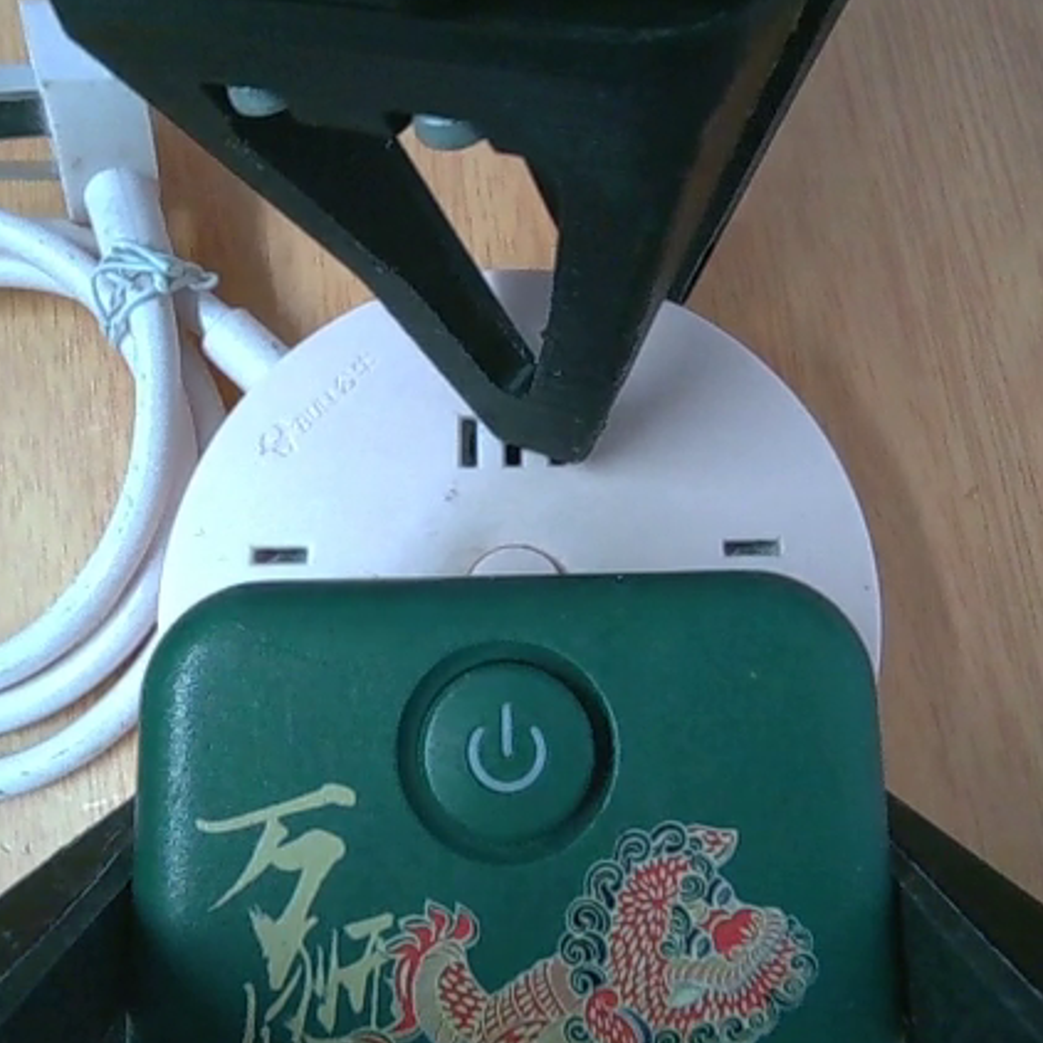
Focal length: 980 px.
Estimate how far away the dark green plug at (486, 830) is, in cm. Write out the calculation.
Physical size ≈ 5.5 cm
Edge pixels: (137, 830), (886, 830)
Apparent size = 886 − 137 = 749 px
Depth = focal length × physical size ÷ apparent size = 980 × 5.5 ÷ 749 = 7.2 cm
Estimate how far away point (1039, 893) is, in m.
0.15
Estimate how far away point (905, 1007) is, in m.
0.07
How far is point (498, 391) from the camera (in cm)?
12.7
